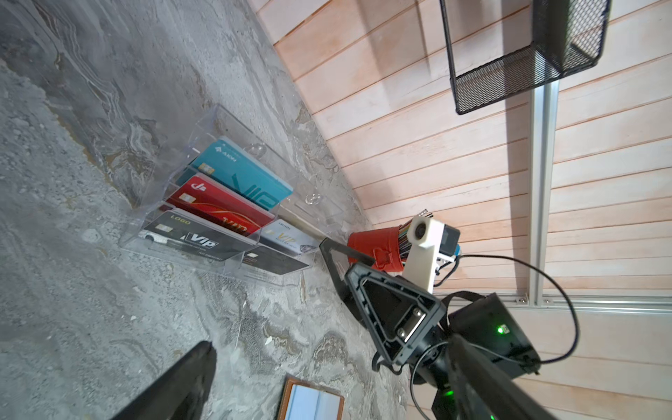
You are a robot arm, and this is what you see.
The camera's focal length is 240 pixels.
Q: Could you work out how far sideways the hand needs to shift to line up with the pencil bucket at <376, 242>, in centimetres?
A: Right 10.5cm.
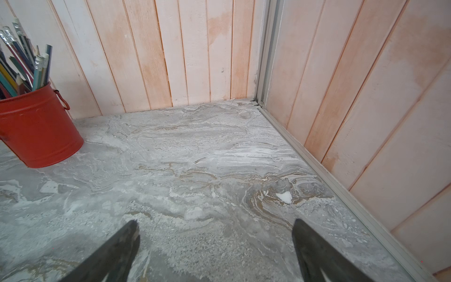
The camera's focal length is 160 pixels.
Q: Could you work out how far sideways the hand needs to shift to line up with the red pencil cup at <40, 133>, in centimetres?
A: Left 28.2cm.
